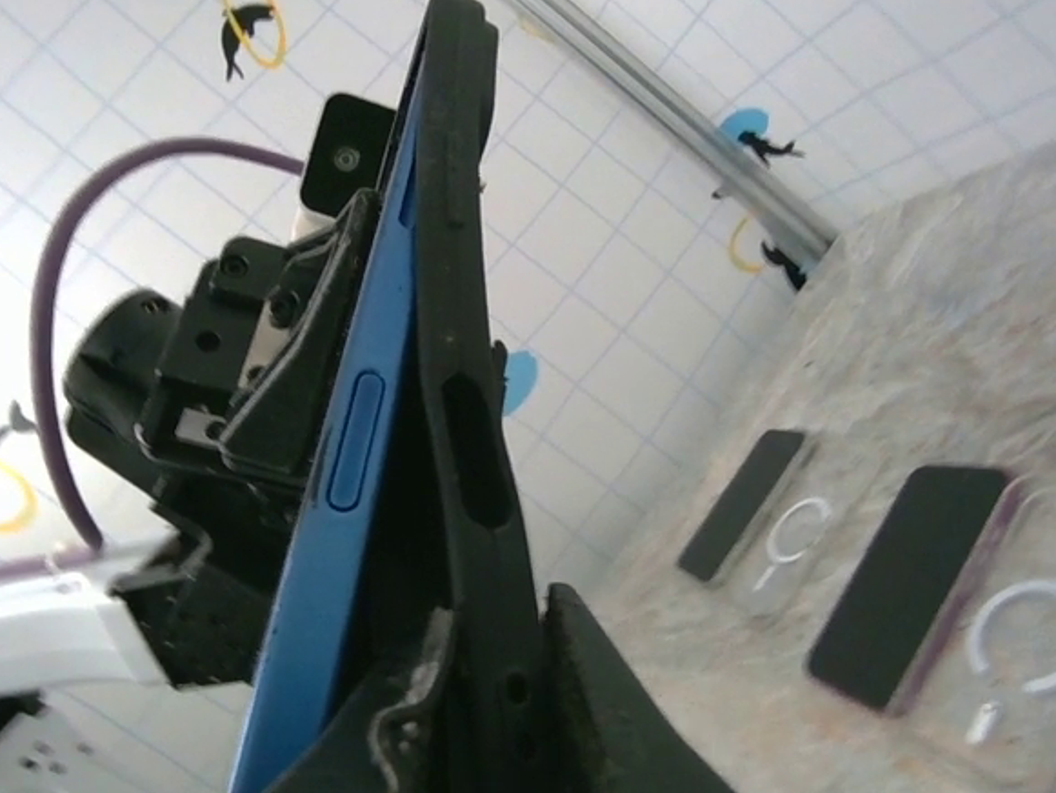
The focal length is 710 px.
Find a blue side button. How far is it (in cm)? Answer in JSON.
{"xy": [358, 428], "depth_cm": 9.9}
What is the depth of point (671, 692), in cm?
50.5
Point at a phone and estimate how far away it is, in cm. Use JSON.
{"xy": [767, 468], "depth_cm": 58.1}
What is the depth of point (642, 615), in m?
0.61
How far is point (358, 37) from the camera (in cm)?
79.4
